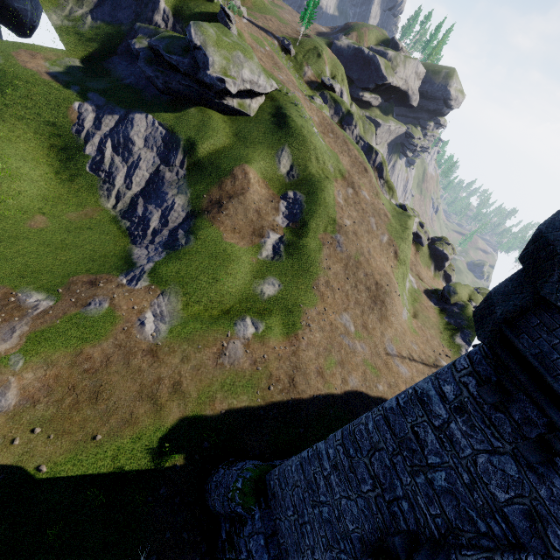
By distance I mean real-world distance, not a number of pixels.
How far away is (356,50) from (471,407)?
260ft

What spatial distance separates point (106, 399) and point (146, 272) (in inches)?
416

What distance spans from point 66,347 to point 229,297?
1150cm

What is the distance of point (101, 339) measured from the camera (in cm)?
1775

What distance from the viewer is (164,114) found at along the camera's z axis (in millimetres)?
32750

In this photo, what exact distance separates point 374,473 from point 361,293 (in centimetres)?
2254

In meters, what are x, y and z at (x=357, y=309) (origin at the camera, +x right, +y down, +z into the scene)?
(7.74, 2.93, 27.97)

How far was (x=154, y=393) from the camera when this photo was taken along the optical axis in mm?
16531

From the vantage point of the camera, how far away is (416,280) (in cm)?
4462

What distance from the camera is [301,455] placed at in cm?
1089

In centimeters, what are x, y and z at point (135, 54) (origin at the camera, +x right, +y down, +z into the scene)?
(-1852, -2882, 3581)

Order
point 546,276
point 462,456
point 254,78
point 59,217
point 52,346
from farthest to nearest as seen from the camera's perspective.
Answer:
point 254,78 > point 59,217 > point 52,346 > point 462,456 > point 546,276

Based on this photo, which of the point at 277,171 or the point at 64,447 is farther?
the point at 277,171

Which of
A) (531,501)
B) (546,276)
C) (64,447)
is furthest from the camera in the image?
(64,447)

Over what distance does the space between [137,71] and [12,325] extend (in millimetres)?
34254

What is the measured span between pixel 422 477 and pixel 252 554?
947 centimetres

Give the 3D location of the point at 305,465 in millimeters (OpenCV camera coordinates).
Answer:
(962, 6931, 10438)

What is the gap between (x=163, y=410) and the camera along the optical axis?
16000mm

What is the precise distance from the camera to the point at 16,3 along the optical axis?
34719 mm

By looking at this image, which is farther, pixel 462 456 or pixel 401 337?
pixel 401 337

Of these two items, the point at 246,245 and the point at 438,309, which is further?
the point at 438,309

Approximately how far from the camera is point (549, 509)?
15.3 feet

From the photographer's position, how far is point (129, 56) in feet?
124
